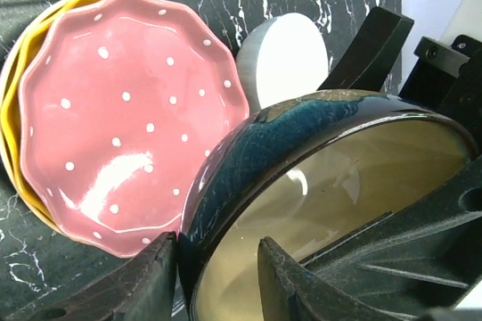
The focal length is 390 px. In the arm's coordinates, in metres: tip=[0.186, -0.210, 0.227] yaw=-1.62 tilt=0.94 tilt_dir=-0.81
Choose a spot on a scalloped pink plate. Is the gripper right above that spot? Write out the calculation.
Scalloped pink plate: pixel (133, 102)
Going straight down, the gripper lands at: (55, 178)
Error right in the picture: about 0.065 m
Error up in the picture: about 0.049 m
Picture right, in the arm's axes = (cos(yaw), sin(yaw)) = (cos(-1.62), sin(-1.62)) = (-0.049, -0.999)
Picture up, in the arm's axes = (-sin(yaw), cos(yaw)) = (0.999, -0.049)
Move = error right * picture right + error up * picture up = 0.065 * (-0.049, -0.999) + 0.049 * (0.999, -0.049) = (0.046, -0.067) m
Goal = tip + move = (0.186, -0.210) + (0.046, -0.067) = (0.232, -0.277) m
Length of the move = sqrt(0.046^2 + (-0.067)^2) = 0.081 m
Lined up (within 0.02 m)? 0.081 >= 0.02, so no
